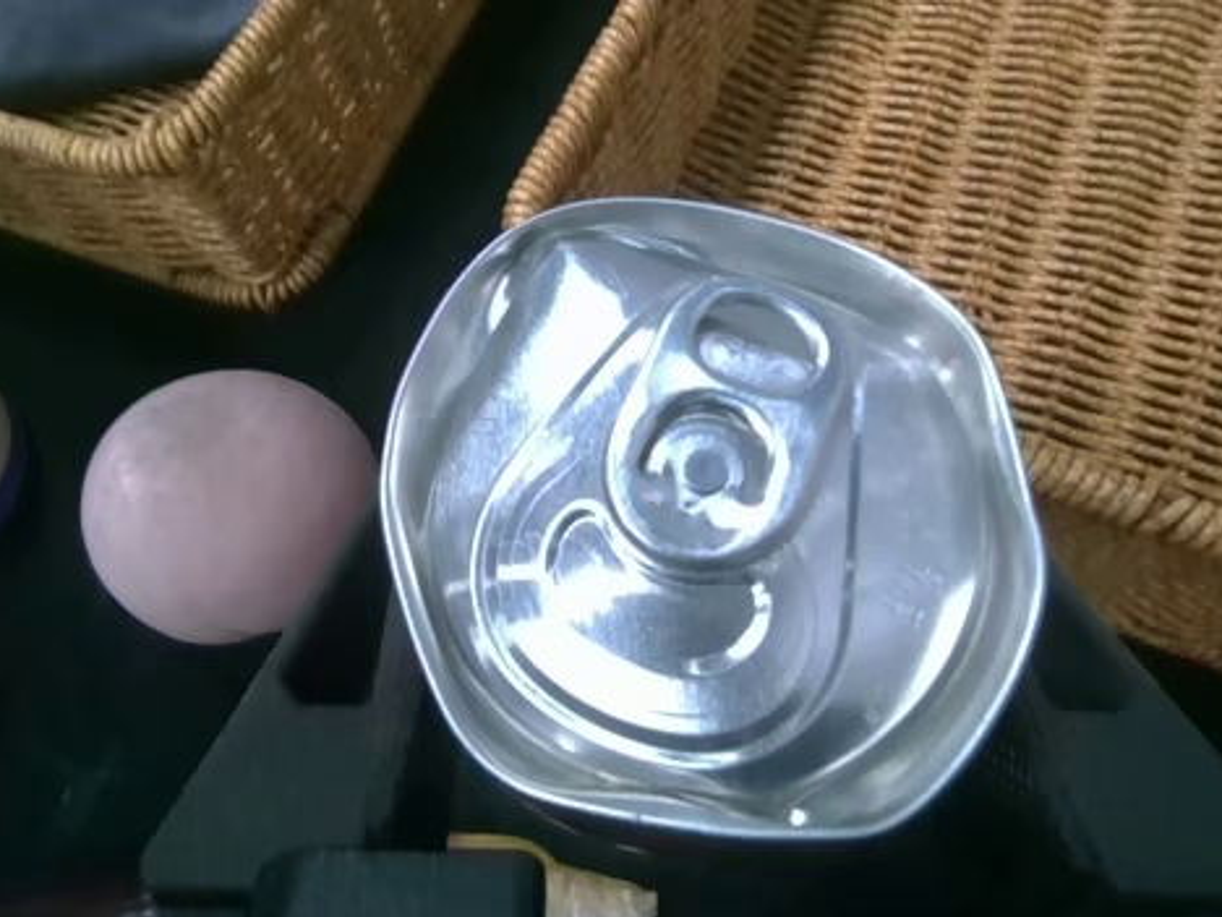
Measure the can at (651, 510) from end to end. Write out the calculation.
Actual size ≈ 7.1 cm
Edge pixels: (384, 463), (1043, 579)
Apparent size = √((1043 - 384)² + (579 - 463)²) = 669 px
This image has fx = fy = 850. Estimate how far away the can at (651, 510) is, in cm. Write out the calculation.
Depth = focal length · actual size / apparent size = 850 · 7.1 / 669 = 9.0 cm
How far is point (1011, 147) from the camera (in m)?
0.239
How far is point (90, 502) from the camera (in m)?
0.196
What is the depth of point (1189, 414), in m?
0.209
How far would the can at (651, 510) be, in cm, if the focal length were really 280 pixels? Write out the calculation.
Depth = focal length · actual size / apparent size = 280 · 7.1 / 669 = 3.0 cm
